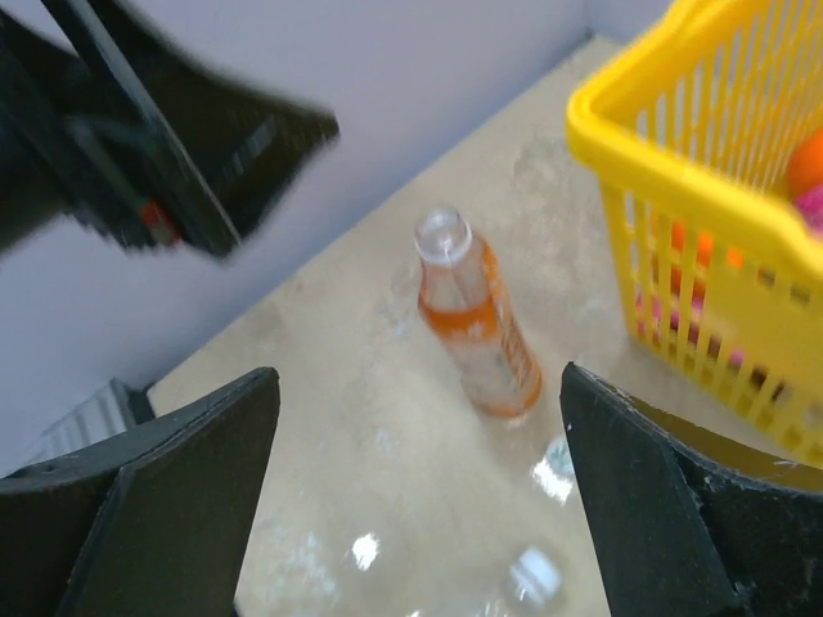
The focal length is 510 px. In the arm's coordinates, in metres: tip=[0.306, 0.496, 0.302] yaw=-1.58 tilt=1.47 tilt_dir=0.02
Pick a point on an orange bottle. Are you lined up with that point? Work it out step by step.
Orange bottle: at (464, 305)
Spot straight below the gripper: (531, 542)
Error right in the picture ≈ -0.004 m
Error up in the picture ≈ 0.094 m
Picture right, in the arm's axes = (cos(yaw), sin(yaw)) = (cos(-1.58), sin(-1.58)) = (-0.009, -1.000)
Picture up, in the arm's axes = (-sin(yaw), cos(yaw)) = (1.000, -0.009)
Move = error right × picture right + error up × picture up = -0.004 × (-0.009, -1.000) + 0.094 × (1.000, -0.009) = (0.094, 0.003) m
Goal = tip + move = (0.306, 0.496) + (0.094, 0.003) = (0.400, 0.499) m
Distance to move = √(0.094² + 0.003²) = 0.094 m
Lined up (within 0.02 m)? 0.094 ≥ 0.02, so no
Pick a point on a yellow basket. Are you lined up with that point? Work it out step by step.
Yellow basket: at (687, 127)
Spot straight below the gripper: (531, 542)
Error right in the picture ≈ 0.141 m
Error up in the picture ≈ 0.202 m
Picture right, in the arm's axes = (cos(yaw), sin(yaw)) = (cos(-1.58), sin(-1.58)) = (-0.009, -1.000)
Picture up, in the arm's axes = (-sin(yaw), cos(yaw)) = (1.000, -0.009)
Move = error right × picture right + error up × picture up = 0.141 × (-0.009, -1.000) + 0.202 × (1.000, -0.009) = (0.201, -0.143) m
Goal = tip + move = (0.306, 0.496) + (0.201, -0.143) = (0.507, 0.353) m
Distance to move = √(0.201² + (-0.143)²) = 0.247 m
Lined up (within 0.02 m)? 0.247 ≥ 0.02, so no
